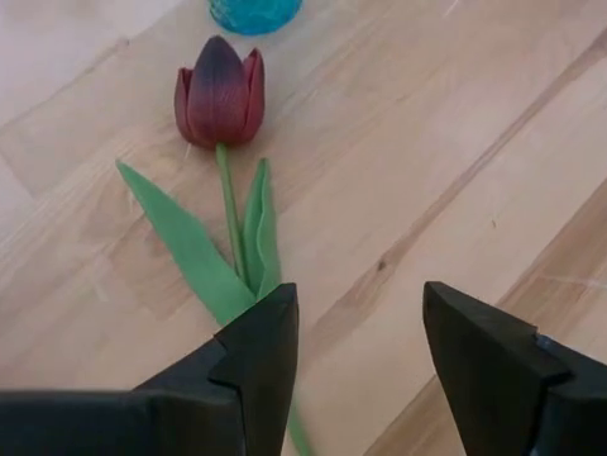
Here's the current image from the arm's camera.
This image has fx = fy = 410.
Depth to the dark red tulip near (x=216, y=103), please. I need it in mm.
~177 millimetres.
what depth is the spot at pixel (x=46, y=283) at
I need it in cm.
~19.0 centimetres.
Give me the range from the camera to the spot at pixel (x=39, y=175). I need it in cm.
~21.0 centimetres.
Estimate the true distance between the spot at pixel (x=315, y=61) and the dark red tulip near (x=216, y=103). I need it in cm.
~6.8 centimetres.
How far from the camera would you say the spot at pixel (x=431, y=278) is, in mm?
~172 millimetres.
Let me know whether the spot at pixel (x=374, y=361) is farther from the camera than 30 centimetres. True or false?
False.
